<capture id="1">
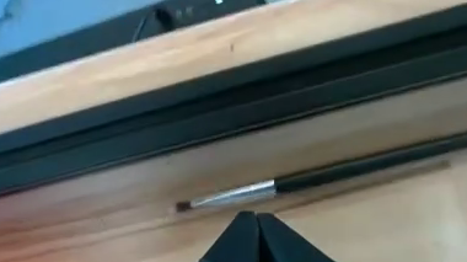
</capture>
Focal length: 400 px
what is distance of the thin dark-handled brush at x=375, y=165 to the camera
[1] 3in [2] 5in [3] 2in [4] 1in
[2]
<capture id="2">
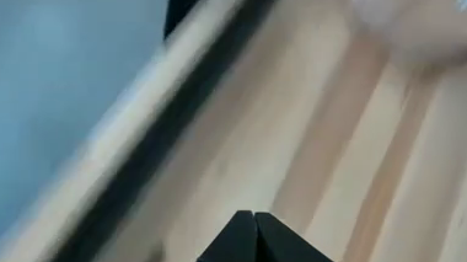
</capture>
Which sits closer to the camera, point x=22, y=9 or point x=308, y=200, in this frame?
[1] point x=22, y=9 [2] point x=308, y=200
[2]
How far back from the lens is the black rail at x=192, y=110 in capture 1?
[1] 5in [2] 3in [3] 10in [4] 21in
[1]
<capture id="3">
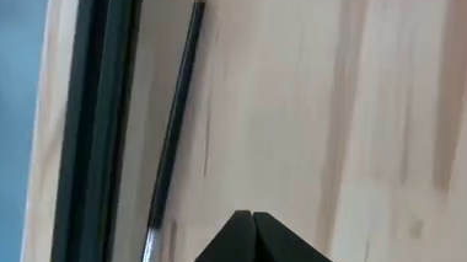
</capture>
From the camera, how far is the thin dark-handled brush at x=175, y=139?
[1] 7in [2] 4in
[1]
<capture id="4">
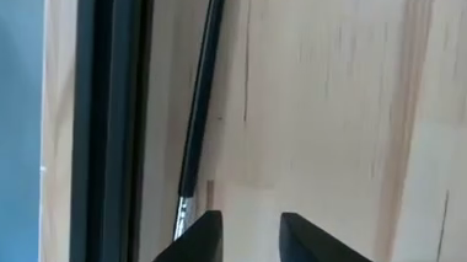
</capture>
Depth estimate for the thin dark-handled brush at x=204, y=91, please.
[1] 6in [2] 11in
[1]
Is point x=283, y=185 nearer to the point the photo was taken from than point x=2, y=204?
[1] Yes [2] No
[1]
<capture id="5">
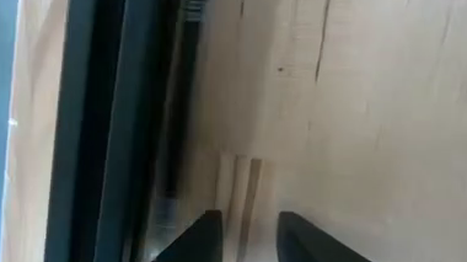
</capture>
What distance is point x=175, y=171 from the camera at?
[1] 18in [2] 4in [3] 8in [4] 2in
[2]
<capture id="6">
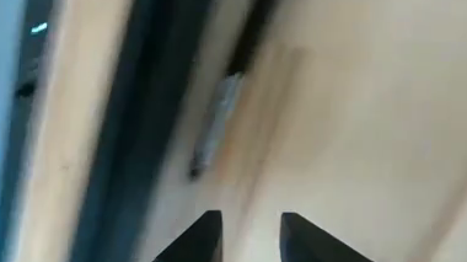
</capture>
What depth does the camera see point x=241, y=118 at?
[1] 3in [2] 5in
[2]
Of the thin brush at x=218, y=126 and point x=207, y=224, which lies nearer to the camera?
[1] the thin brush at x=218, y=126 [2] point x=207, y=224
[2]
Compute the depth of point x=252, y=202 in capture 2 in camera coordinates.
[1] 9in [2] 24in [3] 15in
[1]
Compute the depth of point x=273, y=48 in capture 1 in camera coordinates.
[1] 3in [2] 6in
[2]
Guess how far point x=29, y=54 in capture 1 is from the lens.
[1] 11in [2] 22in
[2]
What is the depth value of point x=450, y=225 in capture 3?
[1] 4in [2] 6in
[2]
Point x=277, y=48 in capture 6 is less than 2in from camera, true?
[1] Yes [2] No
[2]
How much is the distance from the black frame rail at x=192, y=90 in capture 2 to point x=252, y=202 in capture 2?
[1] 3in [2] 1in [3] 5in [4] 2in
[1]
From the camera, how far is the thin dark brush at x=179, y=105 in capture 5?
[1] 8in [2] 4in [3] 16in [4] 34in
[2]
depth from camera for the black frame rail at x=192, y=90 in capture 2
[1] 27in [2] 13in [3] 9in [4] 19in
[3]
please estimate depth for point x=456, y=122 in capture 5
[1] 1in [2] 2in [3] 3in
[3]
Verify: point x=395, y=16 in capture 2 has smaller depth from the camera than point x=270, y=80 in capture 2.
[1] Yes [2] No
[2]
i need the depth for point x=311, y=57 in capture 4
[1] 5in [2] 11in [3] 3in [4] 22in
[1]
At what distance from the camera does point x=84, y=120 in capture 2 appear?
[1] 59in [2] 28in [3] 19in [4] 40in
[4]
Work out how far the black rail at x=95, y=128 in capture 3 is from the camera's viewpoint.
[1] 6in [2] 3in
[1]
